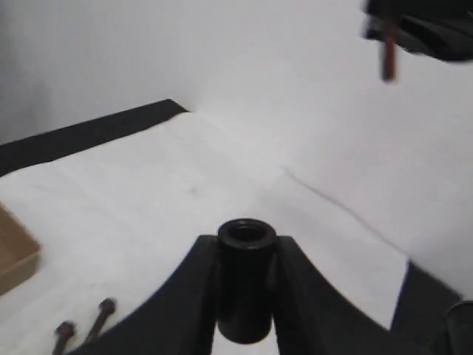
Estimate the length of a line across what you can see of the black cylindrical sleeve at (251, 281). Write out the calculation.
Physical size ≈ 1.6 cm
Endpoints: (218, 281), (275, 281)
Apparent size = 275 - 218 = 57 px
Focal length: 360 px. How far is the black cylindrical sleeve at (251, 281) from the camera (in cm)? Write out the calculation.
Depth = focal length · physical size / apparent size = 360 · 1.6 / 57 = 10.1 cm
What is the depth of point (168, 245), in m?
0.58
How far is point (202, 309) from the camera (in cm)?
8.1
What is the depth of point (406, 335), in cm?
59.0
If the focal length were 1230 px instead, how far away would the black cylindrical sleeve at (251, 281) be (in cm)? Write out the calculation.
Depth = focal length · physical size / apparent size = 1230 · 1.6 / 57 = 34.5 cm
